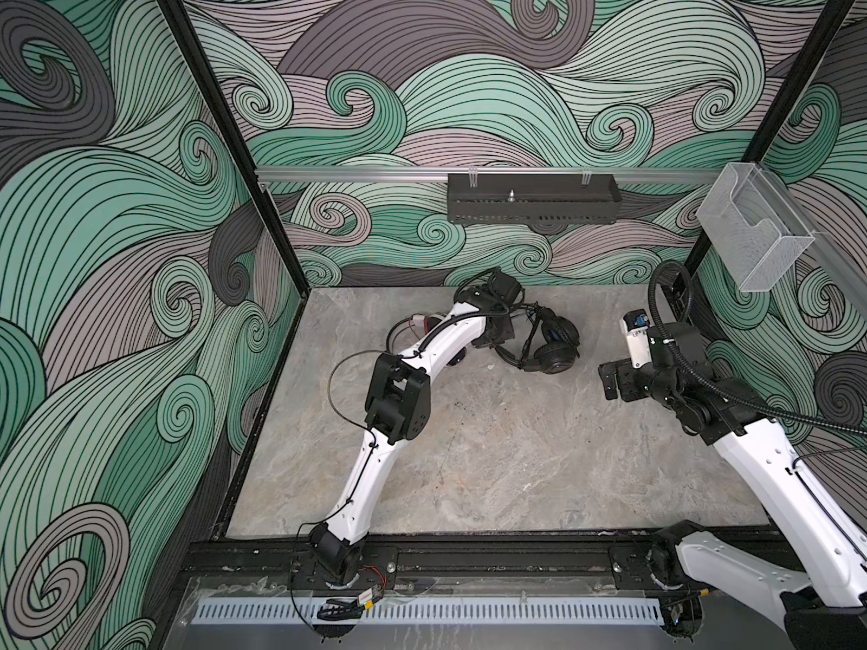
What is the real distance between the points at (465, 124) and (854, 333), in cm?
88.0
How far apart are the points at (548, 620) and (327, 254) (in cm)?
106.1
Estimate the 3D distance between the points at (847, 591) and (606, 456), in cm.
52.6
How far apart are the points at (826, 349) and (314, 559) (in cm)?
103.9
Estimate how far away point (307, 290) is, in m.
1.253
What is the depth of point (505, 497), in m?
0.837
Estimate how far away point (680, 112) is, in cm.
89.1
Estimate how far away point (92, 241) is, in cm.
58.4
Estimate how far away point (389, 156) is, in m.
0.962
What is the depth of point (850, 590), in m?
0.374
